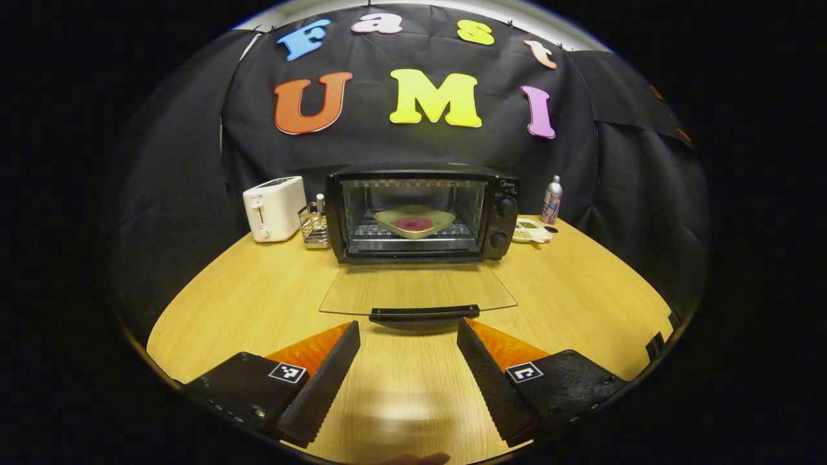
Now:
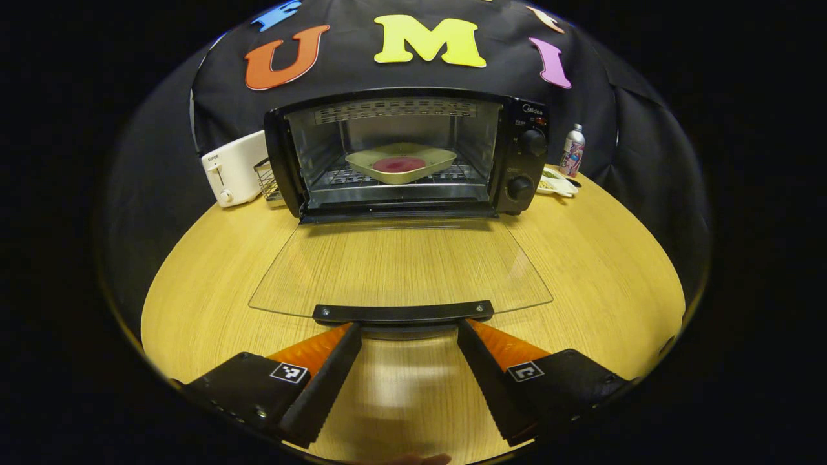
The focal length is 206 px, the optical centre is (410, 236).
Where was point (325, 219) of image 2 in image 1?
[359, 261]
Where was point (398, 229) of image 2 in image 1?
[414, 271]
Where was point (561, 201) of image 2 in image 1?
[536, 247]
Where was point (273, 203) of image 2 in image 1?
[311, 245]
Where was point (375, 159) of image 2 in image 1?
[395, 218]
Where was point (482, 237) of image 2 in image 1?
[473, 276]
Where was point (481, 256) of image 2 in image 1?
[472, 287]
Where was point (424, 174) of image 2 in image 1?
[432, 232]
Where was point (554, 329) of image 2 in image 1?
[524, 331]
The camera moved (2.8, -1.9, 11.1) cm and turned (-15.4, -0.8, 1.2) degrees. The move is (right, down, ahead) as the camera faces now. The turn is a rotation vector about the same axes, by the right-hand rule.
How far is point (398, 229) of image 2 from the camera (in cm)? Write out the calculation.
Same point in image 1: (414, 271)
Lens distortion: small
Without the rotation = (414, 271) rotated by (15.4, 0.8, -1.2) degrees = (417, 215)
Disparity in x = 417 - 398 = 19 px
Pixels from centre = 417 - 410 = 7 px
Depth = (focal length * move right - pixels from centre * move ahead) / disparity = (206 * 2.8 - 7 * 11.1) / 19 = (576.8 - 77.7) / 19 = 499.1 / 19 = 26.3 cm
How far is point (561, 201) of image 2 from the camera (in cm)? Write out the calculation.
Same point in image 1: (536, 247)
Lens distortion: too large to triangulate
Estimated depth ~ 31.2 cm
